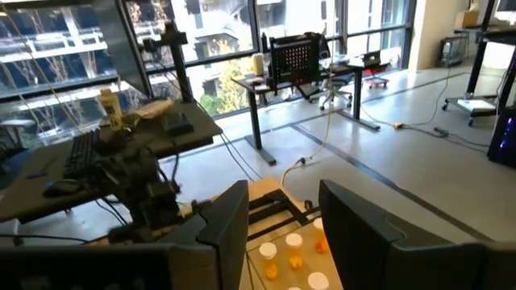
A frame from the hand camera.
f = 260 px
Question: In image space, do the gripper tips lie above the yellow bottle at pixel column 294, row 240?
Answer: yes

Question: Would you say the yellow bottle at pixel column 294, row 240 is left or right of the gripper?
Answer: right

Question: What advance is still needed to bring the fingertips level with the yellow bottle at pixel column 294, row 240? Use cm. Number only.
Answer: 24.2

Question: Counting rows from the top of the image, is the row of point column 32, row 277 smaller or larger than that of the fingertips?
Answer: larger

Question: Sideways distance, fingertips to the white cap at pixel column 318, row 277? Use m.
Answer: right: 0.063

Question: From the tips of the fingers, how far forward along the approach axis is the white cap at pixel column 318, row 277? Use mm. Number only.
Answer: 171

